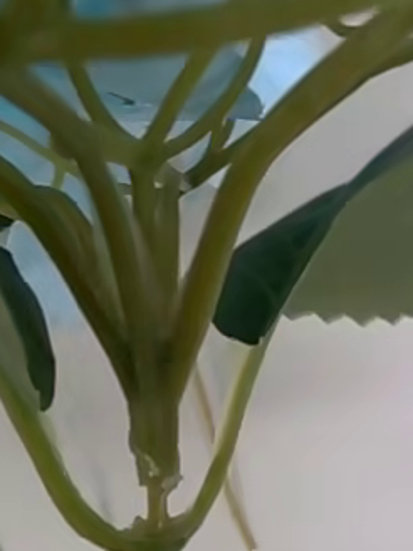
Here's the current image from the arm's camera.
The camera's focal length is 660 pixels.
The spot at pixel column 324, row 125 further away than the spot at pixel column 210, row 417? No
What's the depth of the spot at pixel column 343, row 462 in this frame, in metres? 0.306 meters
Estimate depth: the spot at pixel column 198, row 489. In metres, please. 0.332 meters
What depth would a depth sensor at the camera report for the spot at pixel column 264, row 538, in metres? 0.328 meters
